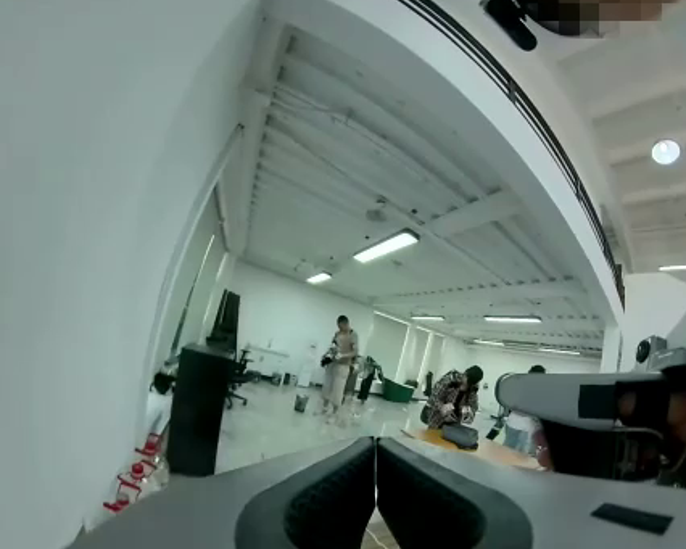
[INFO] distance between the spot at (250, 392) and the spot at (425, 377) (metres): 4.04
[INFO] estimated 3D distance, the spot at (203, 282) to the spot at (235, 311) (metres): 1.35
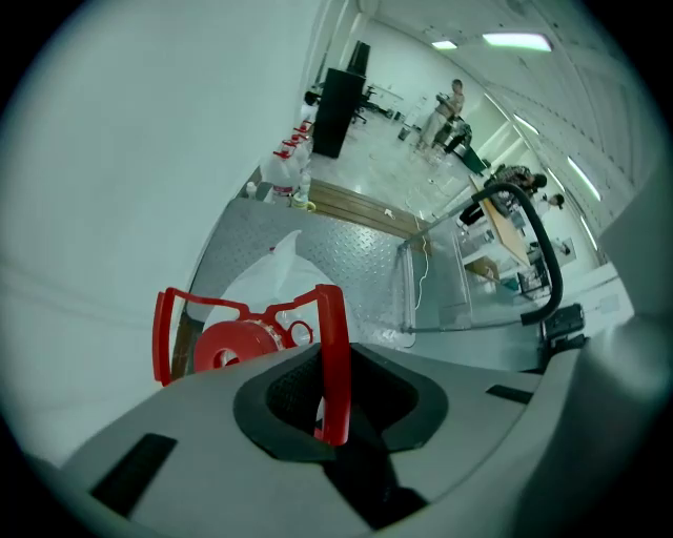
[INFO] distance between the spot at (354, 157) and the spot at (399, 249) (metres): 1.91
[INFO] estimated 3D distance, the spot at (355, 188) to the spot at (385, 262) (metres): 1.28
